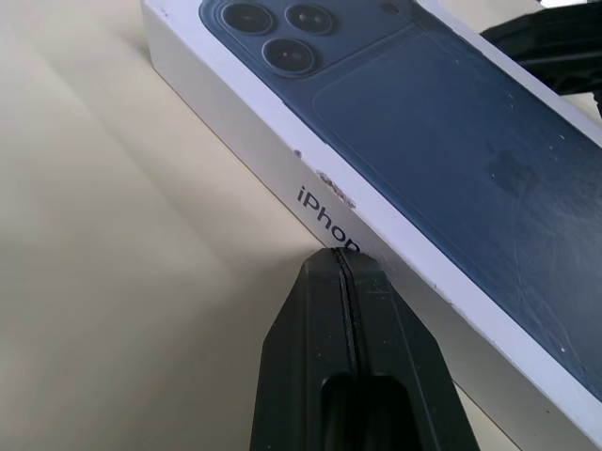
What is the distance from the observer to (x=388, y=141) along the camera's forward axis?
96 mm

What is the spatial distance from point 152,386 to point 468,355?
0.072 m

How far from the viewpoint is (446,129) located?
10.4 centimetres

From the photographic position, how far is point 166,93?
0.121 meters

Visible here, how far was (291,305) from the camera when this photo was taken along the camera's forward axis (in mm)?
71

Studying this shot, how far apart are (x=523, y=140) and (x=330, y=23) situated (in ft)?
0.227

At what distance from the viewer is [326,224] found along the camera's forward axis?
97 mm

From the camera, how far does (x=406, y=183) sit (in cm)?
9.1

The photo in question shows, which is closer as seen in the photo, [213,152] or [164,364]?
[164,364]

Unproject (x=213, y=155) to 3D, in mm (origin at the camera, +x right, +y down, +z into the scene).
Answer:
(-28, -22, 114)

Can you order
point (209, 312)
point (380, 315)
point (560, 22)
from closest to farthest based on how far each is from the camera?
1. point (380, 315)
2. point (209, 312)
3. point (560, 22)

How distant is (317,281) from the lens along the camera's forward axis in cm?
7.4

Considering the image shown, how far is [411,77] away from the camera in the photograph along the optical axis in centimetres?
11.2

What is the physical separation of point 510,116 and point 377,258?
68 mm

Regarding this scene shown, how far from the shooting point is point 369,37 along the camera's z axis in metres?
0.117

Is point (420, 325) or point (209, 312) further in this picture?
point (209, 312)

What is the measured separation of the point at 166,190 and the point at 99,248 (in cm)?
2.4

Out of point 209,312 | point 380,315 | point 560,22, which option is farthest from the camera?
point 560,22

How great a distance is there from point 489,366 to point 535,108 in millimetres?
86

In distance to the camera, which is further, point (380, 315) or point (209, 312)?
point (209, 312)

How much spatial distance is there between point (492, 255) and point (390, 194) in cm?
2.8

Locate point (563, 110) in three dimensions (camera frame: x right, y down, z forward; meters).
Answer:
(0.087, -0.039, 0.121)

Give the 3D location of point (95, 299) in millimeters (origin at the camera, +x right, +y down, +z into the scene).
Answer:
(-50, 17, 88)
